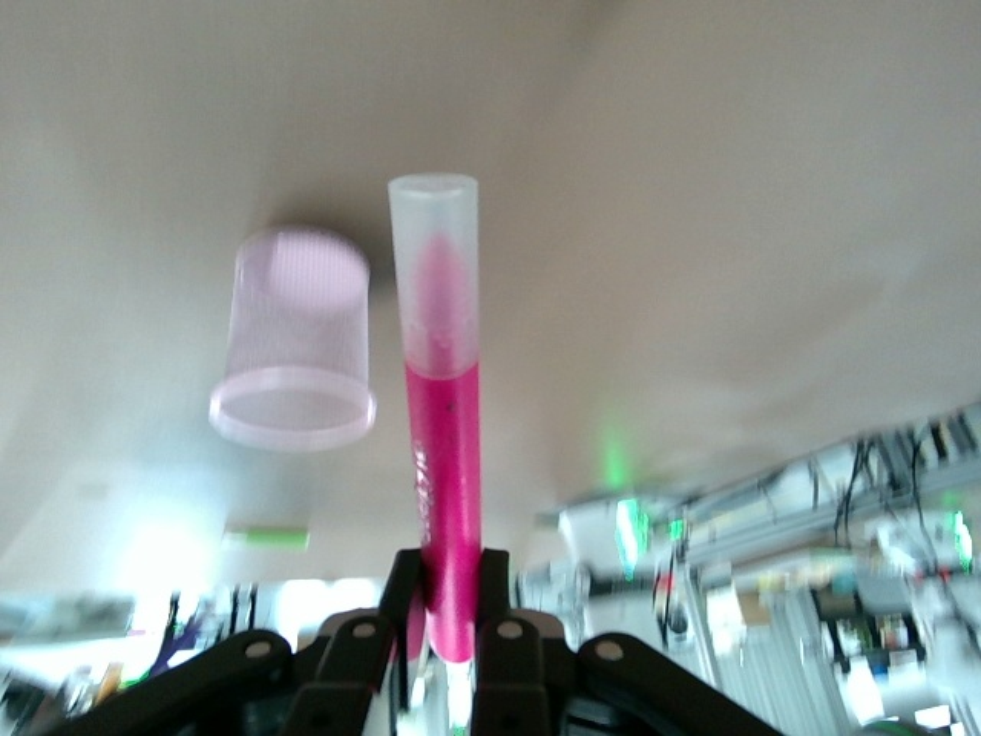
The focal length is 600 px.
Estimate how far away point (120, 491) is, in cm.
70.0
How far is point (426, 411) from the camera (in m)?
0.120
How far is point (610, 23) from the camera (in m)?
0.251
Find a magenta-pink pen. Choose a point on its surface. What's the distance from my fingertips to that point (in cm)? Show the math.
Where the fingertips would meet: pixel (455, 586), depth: about 16.4 cm
Magenta-pink pen: pixel (434, 206), depth: about 9.6 cm
Forward = object depth - fingertip depth = 9.6 - 16.4 = -6.8 cm
Right of the fingertips: about 0.1 cm
Down from the fingertips: about -8.6 cm
Total distance = sqrt(forward^2 + right^2 + down^2) = sqrt((-6.8)^2 + 0.1^2 + (-8.6)^2) = 11.0 cm
